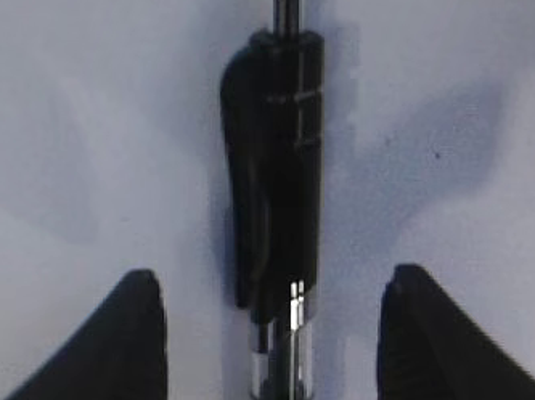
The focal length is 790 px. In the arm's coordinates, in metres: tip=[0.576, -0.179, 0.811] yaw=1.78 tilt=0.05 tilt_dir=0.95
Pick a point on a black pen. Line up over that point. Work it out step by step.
Black pen: at (281, 158)
Where the gripper would land: (266, 262)
Offset right in the picture: about 0.003 m
Offset up in the picture: about 0.018 m
Picture right, in the arm's axes = (cos(yaw), sin(yaw)) = (cos(1.78), sin(1.78)) = (-0.208, 0.978)
Picture up, in the arm's axes = (-sin(yaw), cos(yaw)) = (-0.978, -0.208)
Move = offset right * picture right + offset up * picture up = 0.003 * (-0.208, 0.978) + 0.018 * (-0.978, -0.208) = (-0.018, -0.001) m
New position = tip + move = (0.576, -0.179) + (-0.018, -0.001) = (0.558, -0.180) m
Distance to move = sqrt((-0.018)^2 + (-0.001)^2) = 0.018 m
Already lined up (within 0.02 m)? 0.018 < 0.02, so yes
